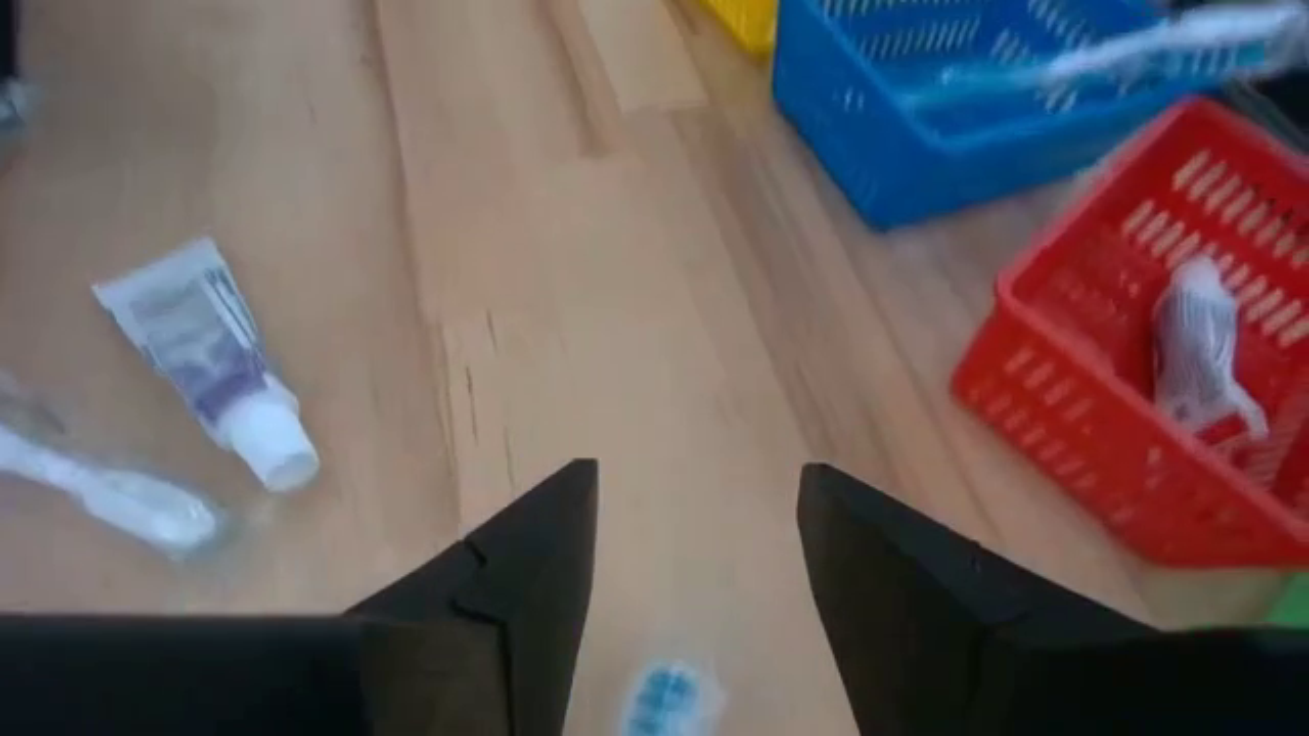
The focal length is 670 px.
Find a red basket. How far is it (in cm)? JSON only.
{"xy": [1201, 193], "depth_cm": 25.9}
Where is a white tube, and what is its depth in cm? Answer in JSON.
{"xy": [178, 309], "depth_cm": 20.0}
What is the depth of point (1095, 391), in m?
0.18
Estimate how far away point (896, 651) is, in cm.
7.3
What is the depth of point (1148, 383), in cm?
24.7
